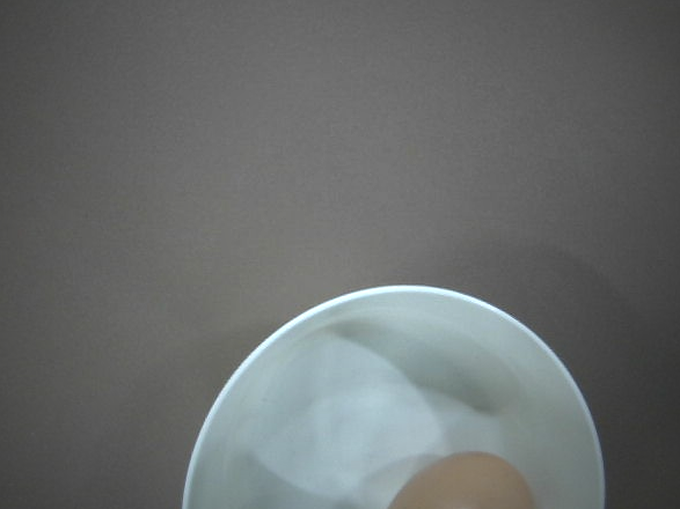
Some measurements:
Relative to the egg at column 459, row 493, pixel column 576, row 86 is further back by 45 mm.
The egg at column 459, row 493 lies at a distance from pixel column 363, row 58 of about 151 mm.
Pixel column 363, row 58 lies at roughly 197 mm from the camera.
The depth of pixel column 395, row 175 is 197 mm.
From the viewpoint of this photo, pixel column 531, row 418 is 173 mm away.
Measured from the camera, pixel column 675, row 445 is 210 mm away.
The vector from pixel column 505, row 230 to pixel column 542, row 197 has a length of 20 mm.
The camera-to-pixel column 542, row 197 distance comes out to 206 mm.
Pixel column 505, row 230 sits 203 mm from the camera.
